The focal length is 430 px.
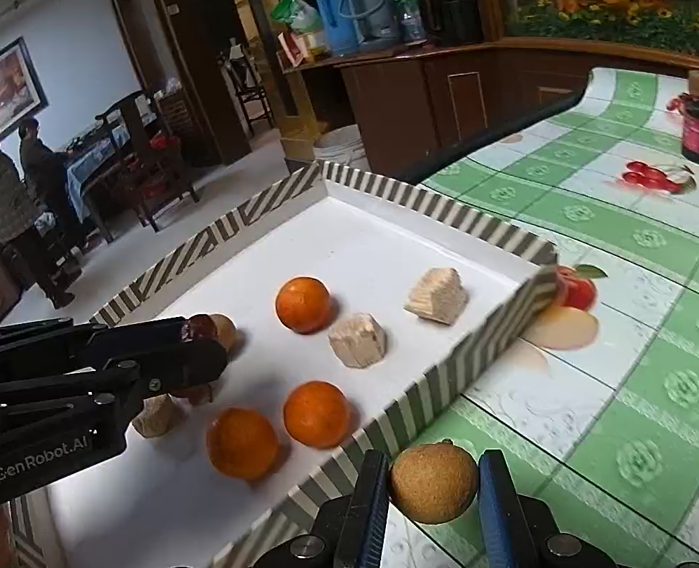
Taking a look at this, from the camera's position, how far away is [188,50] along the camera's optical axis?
301.5 cm

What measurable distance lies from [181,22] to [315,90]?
200.1cm

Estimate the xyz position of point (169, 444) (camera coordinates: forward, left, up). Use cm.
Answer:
(22.0, 10.6, -8.5)

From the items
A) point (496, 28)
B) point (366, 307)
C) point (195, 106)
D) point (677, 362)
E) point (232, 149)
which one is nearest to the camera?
point (677, 362)

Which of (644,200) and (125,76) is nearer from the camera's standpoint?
(644,200)

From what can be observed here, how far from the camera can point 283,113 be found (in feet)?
7.149

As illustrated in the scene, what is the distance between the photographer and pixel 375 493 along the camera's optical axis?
0.094 meters

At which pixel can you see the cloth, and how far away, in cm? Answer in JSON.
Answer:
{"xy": [632, 388], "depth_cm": 16.4}

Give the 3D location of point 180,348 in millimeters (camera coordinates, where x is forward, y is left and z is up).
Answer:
(170, 71, -24)

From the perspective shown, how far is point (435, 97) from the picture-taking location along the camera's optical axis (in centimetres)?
132.9

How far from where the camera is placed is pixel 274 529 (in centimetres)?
14.1

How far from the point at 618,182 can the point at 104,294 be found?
9.057ft

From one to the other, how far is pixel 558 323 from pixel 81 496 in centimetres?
30.3

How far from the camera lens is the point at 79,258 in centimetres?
330.7

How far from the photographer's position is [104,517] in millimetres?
194

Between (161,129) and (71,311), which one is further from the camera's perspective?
(161,129)

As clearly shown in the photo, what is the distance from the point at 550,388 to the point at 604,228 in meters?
0.145

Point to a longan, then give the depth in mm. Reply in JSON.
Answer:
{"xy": [433, 482], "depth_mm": 99}

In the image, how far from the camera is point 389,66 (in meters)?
1.349
